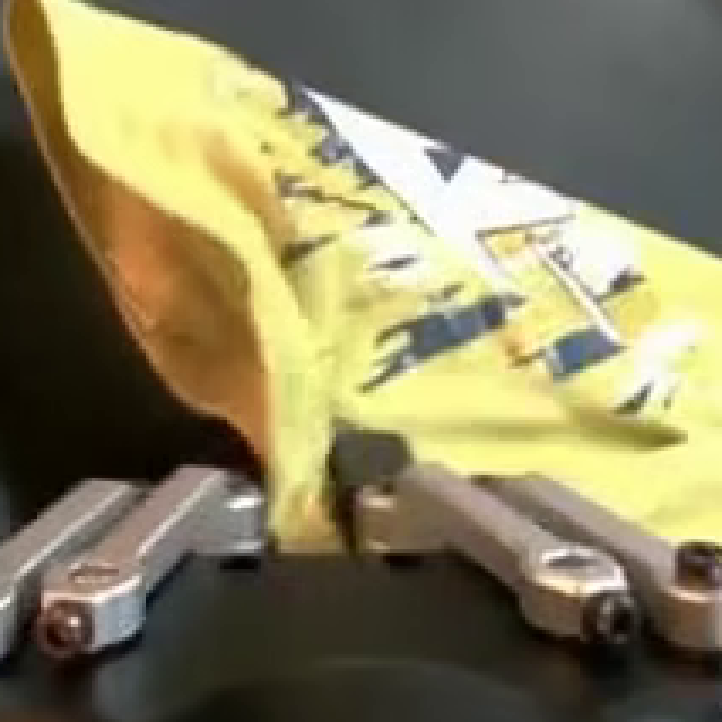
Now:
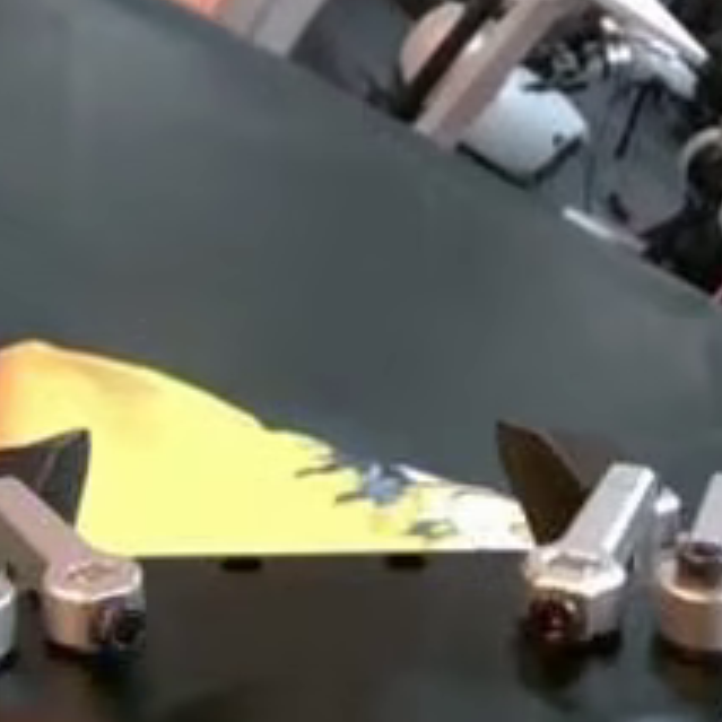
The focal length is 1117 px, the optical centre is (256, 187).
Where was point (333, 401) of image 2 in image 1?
[608, 163]
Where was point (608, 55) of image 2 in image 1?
out of view
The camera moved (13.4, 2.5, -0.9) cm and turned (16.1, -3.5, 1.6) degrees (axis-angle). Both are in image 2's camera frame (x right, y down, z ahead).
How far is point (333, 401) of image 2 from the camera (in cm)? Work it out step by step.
Same point in image 1: (608, 163)
Lens distortion: small
Corrected for the turn = (608, 163) rotated by (-16.1, 3.5, -1.6) degrees = (702, 475)
Parallax in x = 702 − 333 = 369 px
Pixels from centre = 702 − 256 = 446 px
Depth = (focal length × move right − pixels from centre × move ahead) ÷ parallax = (1117 × 13.4 − 446 × (-0.9)) ÷ 369 = (14967.8 − (-401.4)) ÷ 369 = 15369.2 ÷ 369 = 41.7 cm
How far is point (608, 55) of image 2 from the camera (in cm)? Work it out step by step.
Same point in image 1: out of view, so can't triangulate
Estimated depth ≈ 229.0 cm
